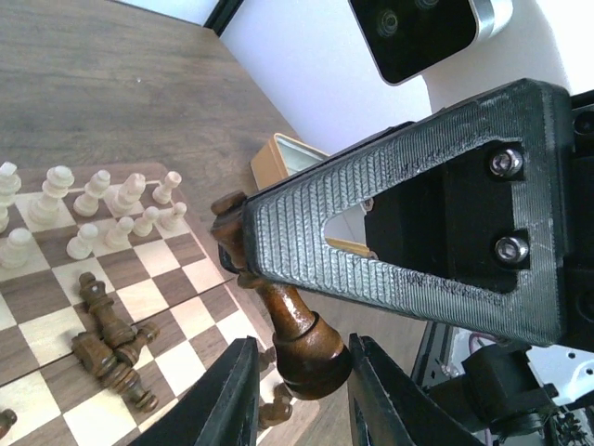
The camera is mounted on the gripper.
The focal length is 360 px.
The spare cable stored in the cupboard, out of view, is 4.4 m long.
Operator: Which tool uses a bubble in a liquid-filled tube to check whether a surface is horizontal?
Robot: A spirit level
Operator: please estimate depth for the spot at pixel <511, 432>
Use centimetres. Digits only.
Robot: 37.7
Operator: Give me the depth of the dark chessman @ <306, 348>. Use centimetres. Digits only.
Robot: 8.3
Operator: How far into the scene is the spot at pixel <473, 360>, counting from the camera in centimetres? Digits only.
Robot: 41.8
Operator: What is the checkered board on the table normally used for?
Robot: Playing a board game
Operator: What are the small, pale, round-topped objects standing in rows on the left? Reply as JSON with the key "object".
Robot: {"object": "chess pieces"}
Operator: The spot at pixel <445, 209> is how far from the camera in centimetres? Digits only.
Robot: 10.4
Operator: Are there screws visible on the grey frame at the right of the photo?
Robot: Yes, two screws are visible on the grey frame.
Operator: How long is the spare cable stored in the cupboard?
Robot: The spare cable is 4.4 m long.
